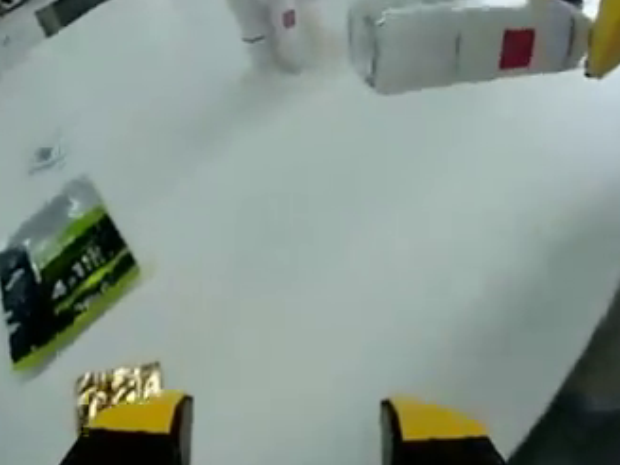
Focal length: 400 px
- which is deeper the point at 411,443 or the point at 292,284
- The point at 292,284
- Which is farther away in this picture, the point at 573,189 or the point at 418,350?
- The point at 573,189
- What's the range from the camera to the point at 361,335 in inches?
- 7.4 inches
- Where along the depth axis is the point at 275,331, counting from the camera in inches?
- 7.8 inches
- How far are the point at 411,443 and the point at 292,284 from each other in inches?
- 5.3 inches
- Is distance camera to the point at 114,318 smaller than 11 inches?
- Yes
